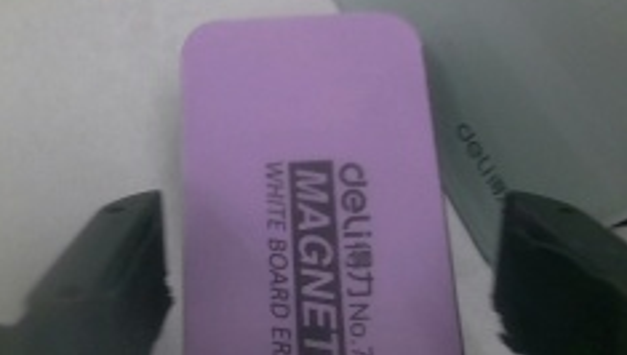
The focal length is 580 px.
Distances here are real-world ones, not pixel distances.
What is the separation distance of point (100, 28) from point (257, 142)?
0.066 metres

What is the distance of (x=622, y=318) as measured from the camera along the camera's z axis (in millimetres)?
67

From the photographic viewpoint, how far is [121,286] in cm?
7.2

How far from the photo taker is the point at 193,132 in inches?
4.45

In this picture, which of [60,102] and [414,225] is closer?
[414,225]

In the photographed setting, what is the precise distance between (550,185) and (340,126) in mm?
44

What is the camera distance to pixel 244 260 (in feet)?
0.290

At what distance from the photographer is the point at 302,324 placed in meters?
0.086

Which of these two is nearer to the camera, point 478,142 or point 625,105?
point 625,105

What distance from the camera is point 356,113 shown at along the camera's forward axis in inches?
4.54

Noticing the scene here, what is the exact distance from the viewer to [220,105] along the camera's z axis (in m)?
0.115

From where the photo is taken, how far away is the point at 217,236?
91mm

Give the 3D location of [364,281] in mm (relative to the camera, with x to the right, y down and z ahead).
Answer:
(9, 19, 105)

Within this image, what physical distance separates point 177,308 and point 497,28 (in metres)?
0.086

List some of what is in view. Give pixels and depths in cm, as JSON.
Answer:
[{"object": "board", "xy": [625, 12], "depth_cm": 9.9}, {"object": "eraser", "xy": [316, 276], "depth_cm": 9.2}]

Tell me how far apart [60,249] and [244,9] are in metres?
0.077

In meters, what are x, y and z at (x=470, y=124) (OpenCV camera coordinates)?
(0.035, -0.012, 0.132)

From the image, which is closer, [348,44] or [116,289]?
[116,289]
